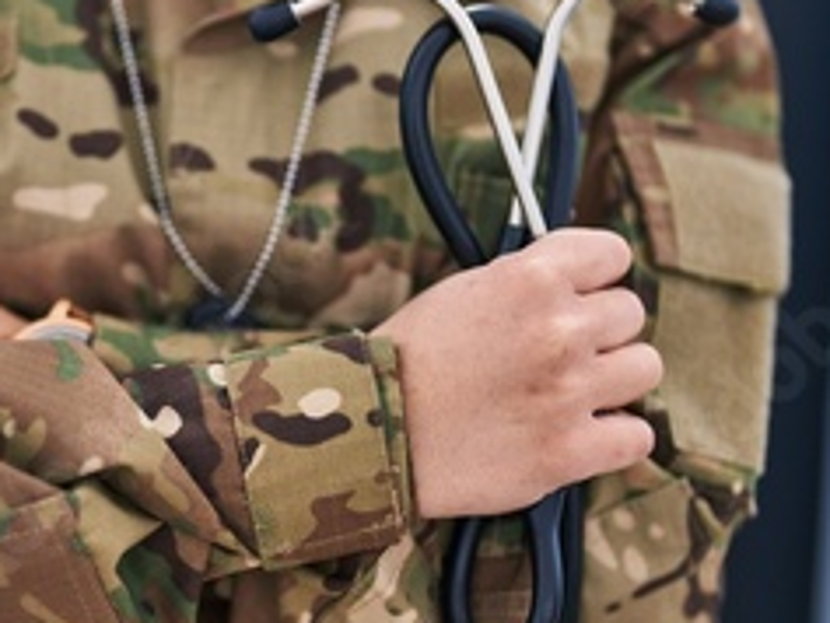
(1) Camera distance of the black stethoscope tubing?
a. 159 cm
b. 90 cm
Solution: b
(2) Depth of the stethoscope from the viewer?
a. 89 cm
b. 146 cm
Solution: a
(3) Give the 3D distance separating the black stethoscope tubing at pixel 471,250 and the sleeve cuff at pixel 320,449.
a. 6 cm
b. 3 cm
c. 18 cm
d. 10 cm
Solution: d
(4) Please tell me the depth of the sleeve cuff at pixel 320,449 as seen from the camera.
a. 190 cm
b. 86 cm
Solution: b
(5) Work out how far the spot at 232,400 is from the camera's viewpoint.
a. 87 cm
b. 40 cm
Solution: a
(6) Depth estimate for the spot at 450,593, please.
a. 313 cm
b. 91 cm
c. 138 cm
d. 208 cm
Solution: b
